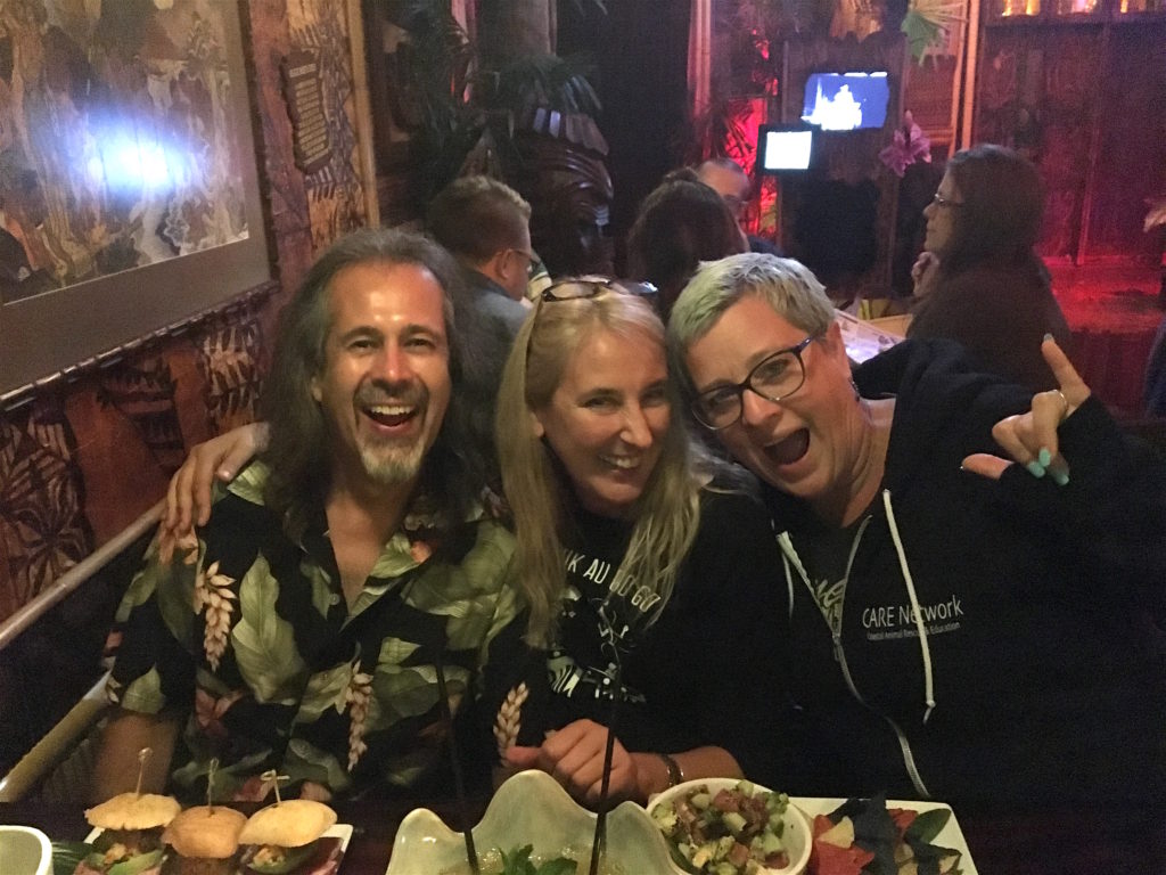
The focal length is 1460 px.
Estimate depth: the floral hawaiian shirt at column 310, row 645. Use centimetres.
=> I'd say 158.3 centimetres.
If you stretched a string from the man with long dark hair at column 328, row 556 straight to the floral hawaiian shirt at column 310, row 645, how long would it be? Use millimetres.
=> 100 millimetres or so.
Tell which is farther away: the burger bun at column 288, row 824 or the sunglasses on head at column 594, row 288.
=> I think the sunglasses on head.
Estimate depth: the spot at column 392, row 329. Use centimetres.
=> I'd estimate 160.5 centimetres.
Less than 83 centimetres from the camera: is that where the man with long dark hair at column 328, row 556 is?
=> Nope
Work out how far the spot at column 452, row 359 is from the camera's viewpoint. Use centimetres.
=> Looks like 166.4 centimetres.
